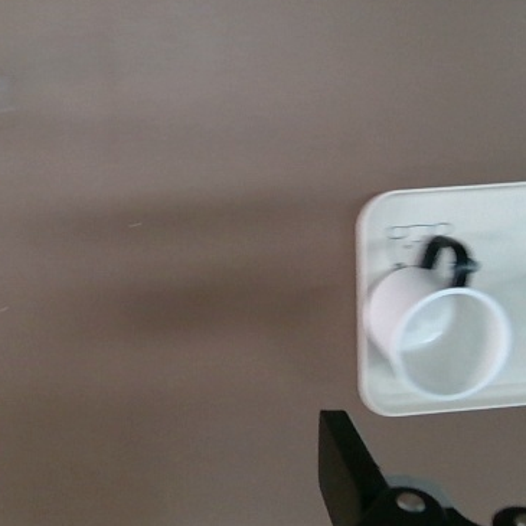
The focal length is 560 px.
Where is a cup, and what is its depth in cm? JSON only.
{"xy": [443, 335], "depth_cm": 53.2}
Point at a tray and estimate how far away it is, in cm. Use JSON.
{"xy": [520, 229], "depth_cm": 51.5}
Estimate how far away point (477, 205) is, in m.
0.51
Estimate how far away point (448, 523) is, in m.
0.10
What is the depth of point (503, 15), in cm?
48.3
